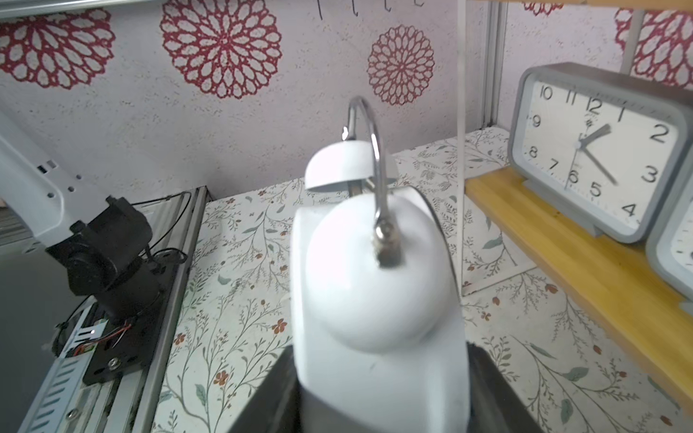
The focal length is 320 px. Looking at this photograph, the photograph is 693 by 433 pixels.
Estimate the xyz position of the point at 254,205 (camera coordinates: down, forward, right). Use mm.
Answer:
(-23, 681, -183)

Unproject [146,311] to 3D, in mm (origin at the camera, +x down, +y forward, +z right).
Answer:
(118, 492, -271)

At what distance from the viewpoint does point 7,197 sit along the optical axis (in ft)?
1.204

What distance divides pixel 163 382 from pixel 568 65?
53.5cm

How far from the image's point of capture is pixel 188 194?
755 millimetres

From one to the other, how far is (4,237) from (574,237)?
1017mm

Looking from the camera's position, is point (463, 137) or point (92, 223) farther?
point (92, 223)

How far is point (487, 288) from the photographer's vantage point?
0.422 m

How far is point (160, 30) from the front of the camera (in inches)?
23.83

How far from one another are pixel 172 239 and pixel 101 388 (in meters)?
0.252

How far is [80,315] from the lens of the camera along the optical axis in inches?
20.87

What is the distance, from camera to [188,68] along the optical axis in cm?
64.7

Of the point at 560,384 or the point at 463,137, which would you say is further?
the point at 560,384

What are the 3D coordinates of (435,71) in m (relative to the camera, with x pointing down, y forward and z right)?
(-0.338, 0.749, 0.224)

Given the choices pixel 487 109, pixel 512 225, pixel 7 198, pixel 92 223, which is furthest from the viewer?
pixel 487 109

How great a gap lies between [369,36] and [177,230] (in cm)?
53.8

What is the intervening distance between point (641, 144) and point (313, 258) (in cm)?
24.6

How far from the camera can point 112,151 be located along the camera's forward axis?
70.2 cm

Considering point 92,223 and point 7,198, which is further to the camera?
point 92,223

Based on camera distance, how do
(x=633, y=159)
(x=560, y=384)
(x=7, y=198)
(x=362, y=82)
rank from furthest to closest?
(x=362, y=82) → (x=7, y=198) → (x=560, y=384) → (x=633, y=159)

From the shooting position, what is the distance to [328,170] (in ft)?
0.363

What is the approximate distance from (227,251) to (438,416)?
547mm

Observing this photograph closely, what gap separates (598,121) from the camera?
0.225 m
